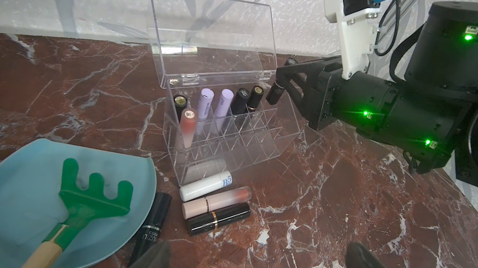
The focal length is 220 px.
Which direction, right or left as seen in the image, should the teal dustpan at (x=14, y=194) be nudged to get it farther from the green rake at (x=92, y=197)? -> Left
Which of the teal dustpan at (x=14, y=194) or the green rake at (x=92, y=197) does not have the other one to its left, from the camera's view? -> The teal dustpan
